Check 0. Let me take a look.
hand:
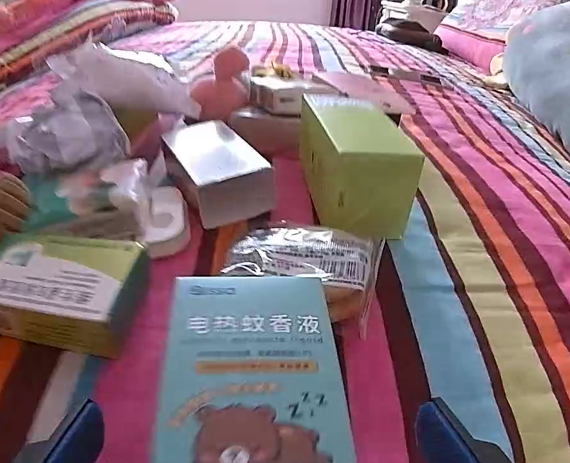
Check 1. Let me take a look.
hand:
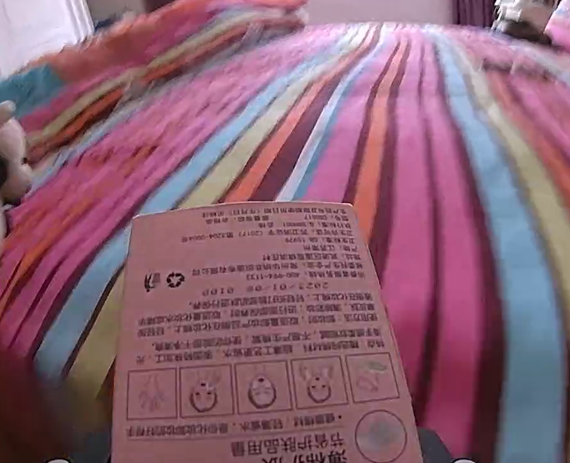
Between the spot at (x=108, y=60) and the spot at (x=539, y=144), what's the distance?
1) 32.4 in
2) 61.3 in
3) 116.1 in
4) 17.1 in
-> 1)
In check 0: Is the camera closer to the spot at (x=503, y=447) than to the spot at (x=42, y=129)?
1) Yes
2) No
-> 1)
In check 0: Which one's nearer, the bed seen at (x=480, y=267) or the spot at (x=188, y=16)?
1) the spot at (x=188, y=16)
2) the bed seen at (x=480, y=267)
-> 2)
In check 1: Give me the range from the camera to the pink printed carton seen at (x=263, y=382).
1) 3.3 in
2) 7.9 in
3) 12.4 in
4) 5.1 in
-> 1)
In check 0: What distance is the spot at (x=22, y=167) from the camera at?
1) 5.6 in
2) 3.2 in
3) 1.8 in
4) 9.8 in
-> 4)
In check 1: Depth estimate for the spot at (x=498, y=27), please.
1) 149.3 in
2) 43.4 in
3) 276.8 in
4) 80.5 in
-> 2)
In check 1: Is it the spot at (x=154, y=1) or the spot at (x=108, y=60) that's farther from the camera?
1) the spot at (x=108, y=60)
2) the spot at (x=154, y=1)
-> 2)
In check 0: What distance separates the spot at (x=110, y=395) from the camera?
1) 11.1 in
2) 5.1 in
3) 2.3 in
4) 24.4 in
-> 2)
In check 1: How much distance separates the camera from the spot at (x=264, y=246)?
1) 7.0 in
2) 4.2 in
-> 2)
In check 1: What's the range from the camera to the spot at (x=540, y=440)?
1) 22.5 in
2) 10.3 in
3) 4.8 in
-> 3)
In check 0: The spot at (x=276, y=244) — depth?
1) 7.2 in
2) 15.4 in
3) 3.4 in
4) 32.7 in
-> 1)
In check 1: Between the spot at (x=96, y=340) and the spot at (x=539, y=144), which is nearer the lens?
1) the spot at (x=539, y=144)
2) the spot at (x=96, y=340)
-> 2)
